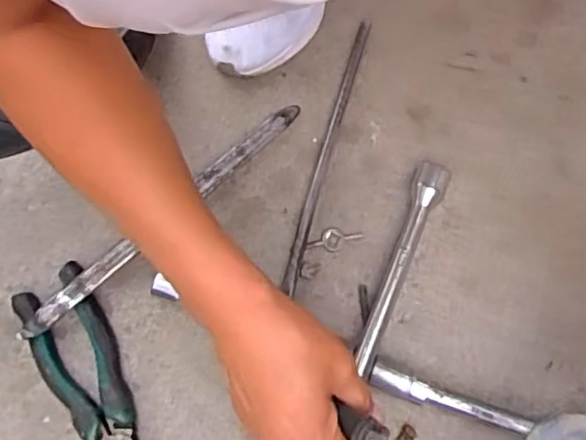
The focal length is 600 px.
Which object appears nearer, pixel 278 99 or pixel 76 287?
pixel 76 287

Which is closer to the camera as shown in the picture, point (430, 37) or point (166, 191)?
point (166, 191)

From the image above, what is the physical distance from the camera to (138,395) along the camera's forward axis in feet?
1.592

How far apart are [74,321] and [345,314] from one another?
0.217m

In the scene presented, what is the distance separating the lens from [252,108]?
0.551m

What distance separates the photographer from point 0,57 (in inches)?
12.29

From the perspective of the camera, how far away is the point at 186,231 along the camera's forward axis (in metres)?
0.360

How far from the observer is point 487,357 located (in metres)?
0.483

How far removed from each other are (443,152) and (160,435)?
32.4cm

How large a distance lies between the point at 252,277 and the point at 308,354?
0.055m

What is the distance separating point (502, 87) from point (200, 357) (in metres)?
0.358

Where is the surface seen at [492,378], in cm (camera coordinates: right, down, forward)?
(15.7, 12.0, 47.9)

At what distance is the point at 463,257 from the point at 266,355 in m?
0.220

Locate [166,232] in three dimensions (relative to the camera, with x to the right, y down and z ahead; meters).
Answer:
(-0.073, 0.005, 0.357)

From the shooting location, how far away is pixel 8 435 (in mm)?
484

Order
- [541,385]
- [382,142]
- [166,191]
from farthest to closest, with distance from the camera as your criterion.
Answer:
1. [382,142]
2. [541,385]
3. [166,191]

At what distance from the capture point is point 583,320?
0.483 m

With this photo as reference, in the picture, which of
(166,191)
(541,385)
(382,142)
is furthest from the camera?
(382,142)

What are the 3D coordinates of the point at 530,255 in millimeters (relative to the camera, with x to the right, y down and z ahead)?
(201, 27, 500)

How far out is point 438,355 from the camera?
48.6 centimetres

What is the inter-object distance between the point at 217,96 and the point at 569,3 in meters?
0.364

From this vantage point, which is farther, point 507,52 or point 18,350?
point 507,52

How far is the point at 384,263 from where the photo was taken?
1.657ft
